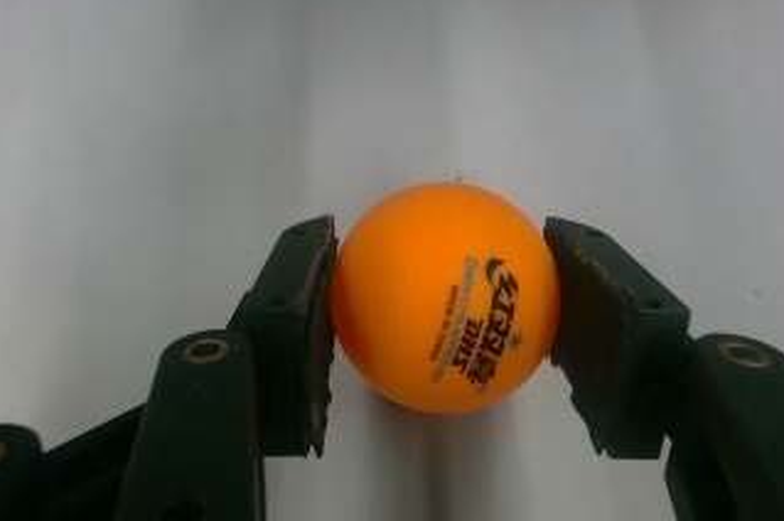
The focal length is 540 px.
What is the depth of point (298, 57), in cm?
15.2
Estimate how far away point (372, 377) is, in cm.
7.4
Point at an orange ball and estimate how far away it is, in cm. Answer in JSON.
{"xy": [446, 281], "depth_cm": 6.7}
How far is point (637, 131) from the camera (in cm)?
14.2
